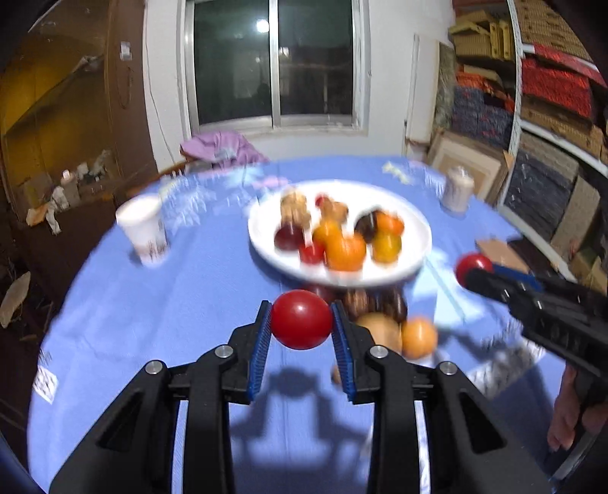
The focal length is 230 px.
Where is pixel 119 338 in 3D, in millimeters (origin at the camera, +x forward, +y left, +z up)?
(190, 203, -99)

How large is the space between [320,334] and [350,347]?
0.029 metres

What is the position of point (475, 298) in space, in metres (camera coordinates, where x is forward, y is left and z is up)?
(0.233, -0.224, -0.061)

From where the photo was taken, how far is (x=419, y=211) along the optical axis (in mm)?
416

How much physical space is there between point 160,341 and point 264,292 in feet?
0.429

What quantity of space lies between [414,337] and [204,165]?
4.513ft

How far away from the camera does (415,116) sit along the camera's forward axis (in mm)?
1277

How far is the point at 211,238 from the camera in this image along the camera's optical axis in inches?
13.67

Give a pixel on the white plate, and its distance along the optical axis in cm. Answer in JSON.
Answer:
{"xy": [415, 247], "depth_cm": 29.2}

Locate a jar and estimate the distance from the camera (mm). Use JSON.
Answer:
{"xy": [458, 189], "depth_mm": 375}

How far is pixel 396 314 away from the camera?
194mm

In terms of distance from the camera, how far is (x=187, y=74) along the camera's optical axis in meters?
1.028

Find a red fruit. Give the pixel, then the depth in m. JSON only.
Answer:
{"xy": [301, 319], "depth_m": 0.103}

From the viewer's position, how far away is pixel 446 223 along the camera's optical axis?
15.02 inches

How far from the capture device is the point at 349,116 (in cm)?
139.0

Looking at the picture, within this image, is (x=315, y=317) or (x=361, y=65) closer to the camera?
(x=315, y=317)

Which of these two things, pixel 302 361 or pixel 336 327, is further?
pixel 302 361

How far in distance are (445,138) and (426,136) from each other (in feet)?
0.584

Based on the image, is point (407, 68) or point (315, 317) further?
point (407, 68)

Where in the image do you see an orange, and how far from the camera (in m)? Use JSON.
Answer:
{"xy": [418, 338], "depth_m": 0.173}

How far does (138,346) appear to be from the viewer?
0.188 metres

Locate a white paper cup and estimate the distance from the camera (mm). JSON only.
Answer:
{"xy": [142, 227], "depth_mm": 259}
